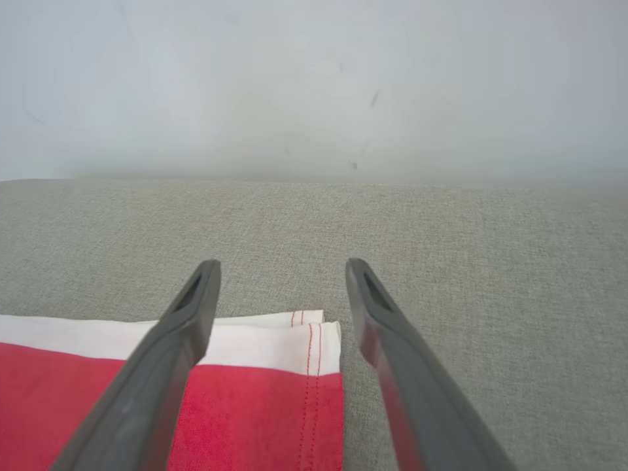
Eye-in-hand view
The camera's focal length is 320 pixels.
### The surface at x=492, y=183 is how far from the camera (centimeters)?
I'd estimate 38 cm.

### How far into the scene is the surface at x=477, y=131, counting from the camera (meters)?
It's about 0.33 m away.

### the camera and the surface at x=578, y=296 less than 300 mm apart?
yes

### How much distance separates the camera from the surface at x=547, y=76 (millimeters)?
Looks like 278 mm.

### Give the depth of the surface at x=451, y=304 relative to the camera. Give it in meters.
About 0.18 m.

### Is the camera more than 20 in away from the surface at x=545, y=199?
no

